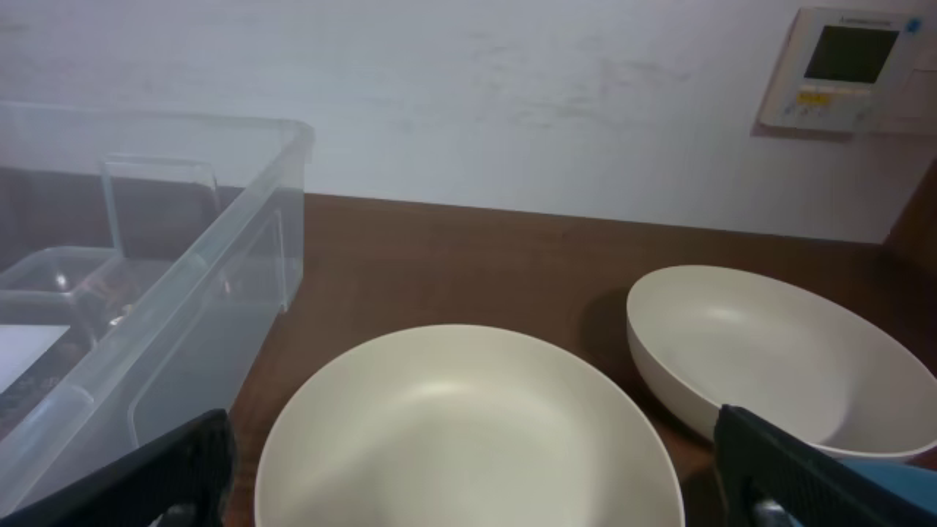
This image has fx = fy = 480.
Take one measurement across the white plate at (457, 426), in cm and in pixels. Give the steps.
Real span ≈ 20.1 cm
Edge pixels: (274, 425), (649, 425)
Apparent span = 649 - 274 = 375 px
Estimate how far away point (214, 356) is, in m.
0.27
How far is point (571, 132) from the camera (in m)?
0.57
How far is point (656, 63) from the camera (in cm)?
52.9
